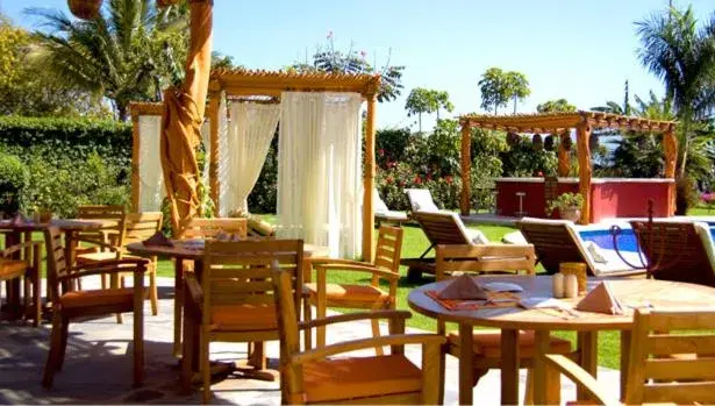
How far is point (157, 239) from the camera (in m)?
4.656
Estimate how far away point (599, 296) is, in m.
2.713
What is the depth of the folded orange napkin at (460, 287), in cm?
295.3
